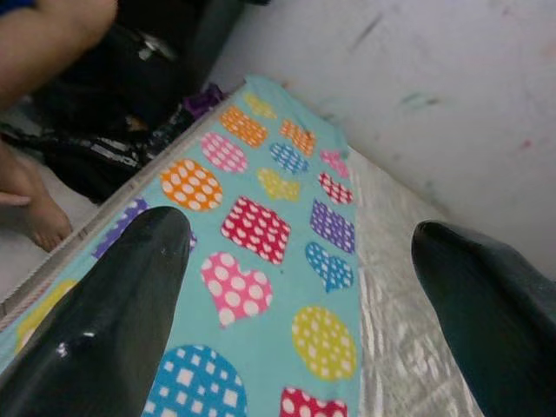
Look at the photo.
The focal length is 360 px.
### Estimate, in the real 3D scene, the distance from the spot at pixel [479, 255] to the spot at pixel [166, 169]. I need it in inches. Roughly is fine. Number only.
25

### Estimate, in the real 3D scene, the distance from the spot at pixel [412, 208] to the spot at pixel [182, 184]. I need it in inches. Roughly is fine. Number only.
37

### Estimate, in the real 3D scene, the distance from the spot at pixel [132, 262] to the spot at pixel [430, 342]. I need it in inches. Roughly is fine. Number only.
33

